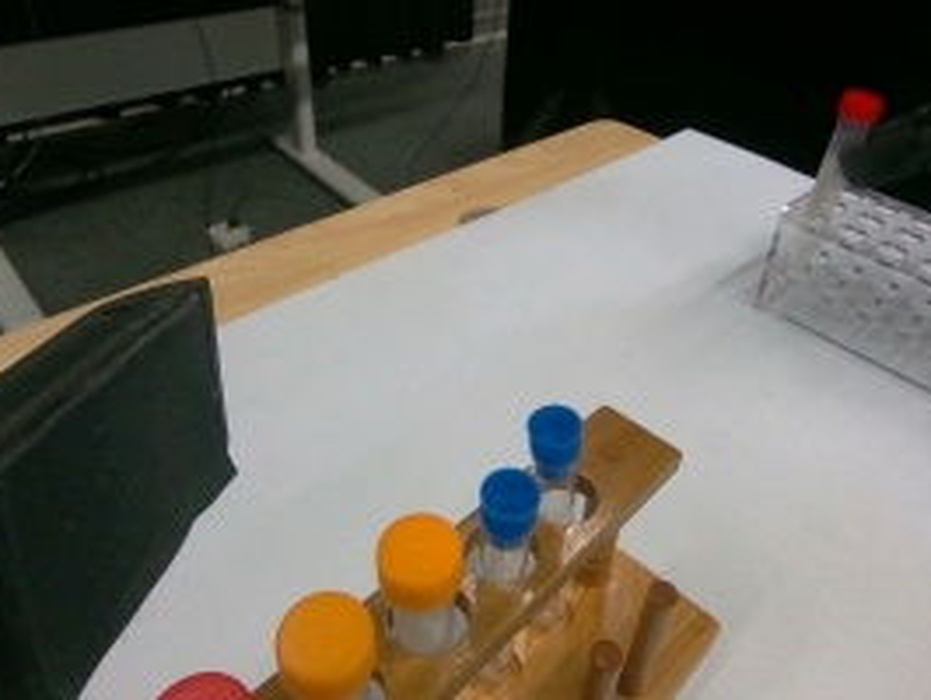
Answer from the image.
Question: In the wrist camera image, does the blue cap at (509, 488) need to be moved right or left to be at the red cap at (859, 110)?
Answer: right

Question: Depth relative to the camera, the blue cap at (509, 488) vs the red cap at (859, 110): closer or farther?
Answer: closer

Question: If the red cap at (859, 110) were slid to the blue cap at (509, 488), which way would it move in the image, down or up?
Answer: down

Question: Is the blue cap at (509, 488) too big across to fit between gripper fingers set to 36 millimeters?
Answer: nope

